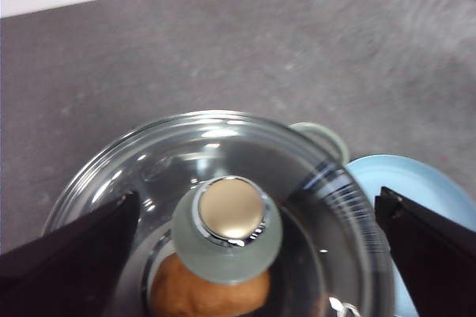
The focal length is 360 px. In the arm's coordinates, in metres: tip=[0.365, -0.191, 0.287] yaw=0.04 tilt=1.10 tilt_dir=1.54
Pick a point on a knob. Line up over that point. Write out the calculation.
Knob: pixel (228, 228)
Where the gripper would land: (233, 301)
Gap right in the picture ≈ -0.007 m
Gap up in the picture ≈ 0.029 m
Picture right, in the arm's axes = (cos(yaw), sin(yaw)) = (cos(0.04), sin(0.04)) = (0.999, 0.040)
Picture up, in the arm's axes = (-sin(yaw), cos(yaw)) = (-0.040, 0.999)
Move = gap right · picture right + gap up · picture up = -0.007 · (0.999, 0.040) + 0.029 · (-0.040, 0.999) = (-0.008, 0.029) m
Target = tip + move = (0.365, -0.191) + (-0.008, 0.029) = (0.357, -0.162) m
Distance to move = √((-0.008)² + 0.029²) = 0.030 m
Lined up already (within 0.02 m)? 0.030 ≥ 0.02, so no
